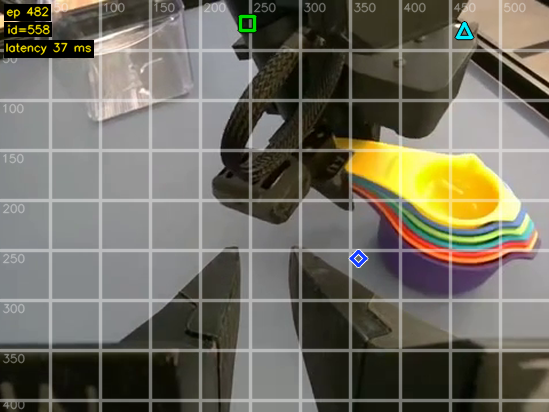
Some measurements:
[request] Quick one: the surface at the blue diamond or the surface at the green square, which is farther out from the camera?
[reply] The surface at the blue diamond is farther.
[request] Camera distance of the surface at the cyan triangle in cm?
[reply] The depth is 19.2 cm.
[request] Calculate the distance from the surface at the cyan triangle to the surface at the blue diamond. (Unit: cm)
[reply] Looks like 16.4 cm.
